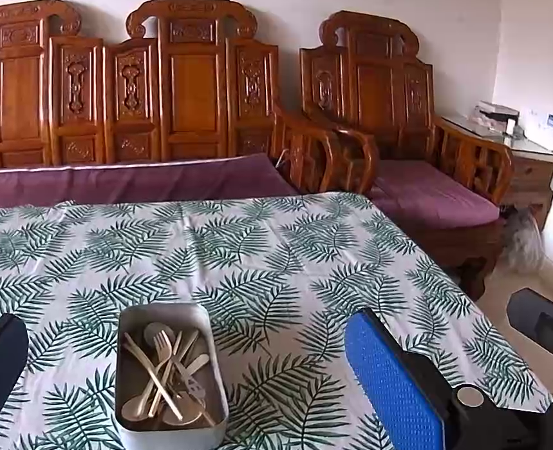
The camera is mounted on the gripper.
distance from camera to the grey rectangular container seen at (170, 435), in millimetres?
About 357 mm.
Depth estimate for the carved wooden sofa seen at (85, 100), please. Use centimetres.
About 134.9 cm.
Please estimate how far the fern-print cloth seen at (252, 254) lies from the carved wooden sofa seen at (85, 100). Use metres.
About 1.045 m.
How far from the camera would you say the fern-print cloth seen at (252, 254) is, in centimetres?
About 77.0 cm.
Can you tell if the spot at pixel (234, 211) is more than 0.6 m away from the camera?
Yes.
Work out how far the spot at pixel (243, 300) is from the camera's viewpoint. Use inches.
About 25.4 in.
